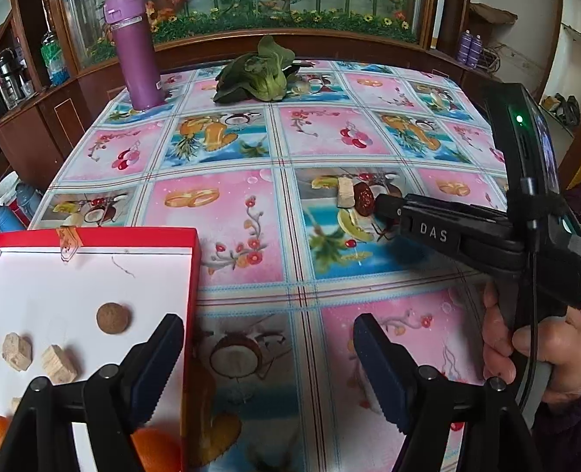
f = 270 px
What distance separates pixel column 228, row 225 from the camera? 218 mm.
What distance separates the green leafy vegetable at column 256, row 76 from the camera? 329 mm.
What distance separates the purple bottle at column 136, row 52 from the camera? 292 mm.
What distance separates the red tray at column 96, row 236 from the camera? 172 mm.
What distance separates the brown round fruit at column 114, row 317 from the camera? 139 mm.
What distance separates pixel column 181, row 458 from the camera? 89 mm.
